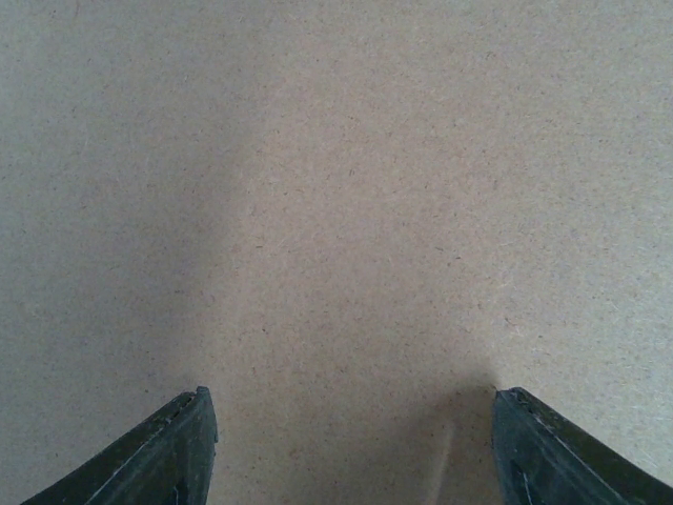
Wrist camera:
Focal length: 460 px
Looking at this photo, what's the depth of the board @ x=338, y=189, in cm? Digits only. 10.8
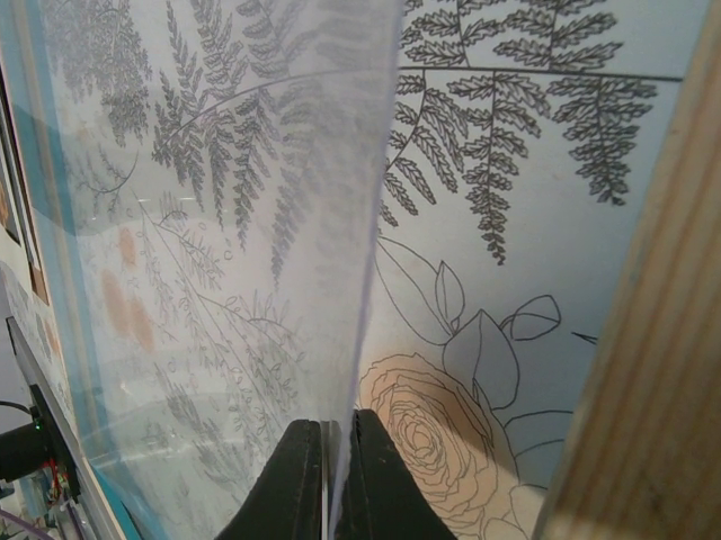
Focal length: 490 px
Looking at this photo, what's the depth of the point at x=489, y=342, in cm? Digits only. 8.5
